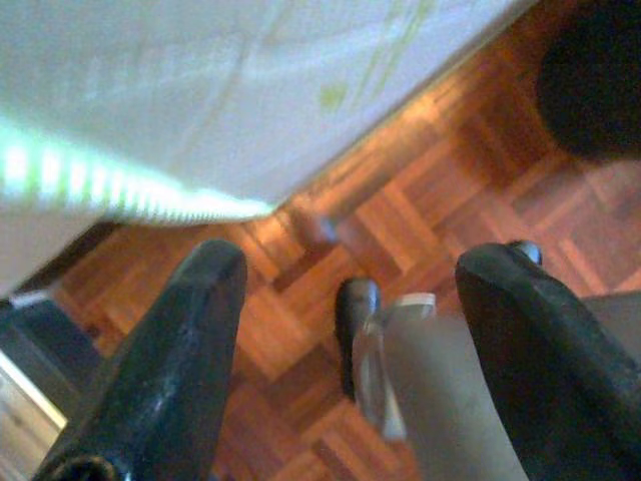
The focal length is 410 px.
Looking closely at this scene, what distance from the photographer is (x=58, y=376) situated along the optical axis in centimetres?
56.6

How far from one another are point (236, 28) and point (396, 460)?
2.467ft

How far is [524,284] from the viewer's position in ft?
0.249

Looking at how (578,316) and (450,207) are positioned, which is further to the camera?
(450,207)

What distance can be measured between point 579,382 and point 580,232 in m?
0.728

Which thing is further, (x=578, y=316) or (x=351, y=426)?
(x=351, y=426)

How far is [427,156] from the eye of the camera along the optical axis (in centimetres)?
65.8

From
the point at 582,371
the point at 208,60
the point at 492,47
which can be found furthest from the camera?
the point at 492,47

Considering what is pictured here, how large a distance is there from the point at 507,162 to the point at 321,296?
1.226 ft

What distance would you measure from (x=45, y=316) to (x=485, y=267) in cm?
68.1

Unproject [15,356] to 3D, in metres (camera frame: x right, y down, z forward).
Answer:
(-0.421, 0.159, 0.559)

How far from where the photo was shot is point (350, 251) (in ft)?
2.192

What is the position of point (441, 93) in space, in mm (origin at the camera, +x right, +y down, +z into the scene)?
(191, -234, 645)

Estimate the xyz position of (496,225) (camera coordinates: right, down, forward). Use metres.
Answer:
(0.289, -0.025, 0.671)

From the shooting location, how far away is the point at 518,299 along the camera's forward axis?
0.245ft

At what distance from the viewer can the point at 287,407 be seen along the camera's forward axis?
2.272 feet

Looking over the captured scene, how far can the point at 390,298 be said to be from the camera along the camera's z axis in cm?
67.7

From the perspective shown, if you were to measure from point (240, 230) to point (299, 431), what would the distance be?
35.8cm

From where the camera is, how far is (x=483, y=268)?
0.294ft

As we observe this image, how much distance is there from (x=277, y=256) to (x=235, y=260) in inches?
22.75

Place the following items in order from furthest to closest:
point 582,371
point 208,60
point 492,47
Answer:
point 492,47 > point 208,60 > point 582,371

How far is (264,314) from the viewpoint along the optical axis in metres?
0.675

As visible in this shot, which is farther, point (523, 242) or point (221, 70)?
point (523, 242)
